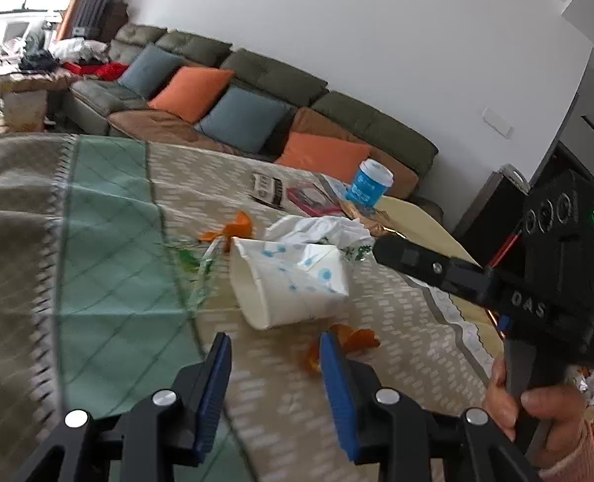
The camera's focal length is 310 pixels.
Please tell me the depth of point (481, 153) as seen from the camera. 144.5 cm
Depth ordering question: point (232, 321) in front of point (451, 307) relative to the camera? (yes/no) Yes
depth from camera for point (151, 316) 15.7 cm
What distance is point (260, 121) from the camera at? 145.9 cm
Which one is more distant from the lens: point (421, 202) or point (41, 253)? Point (421, 202)
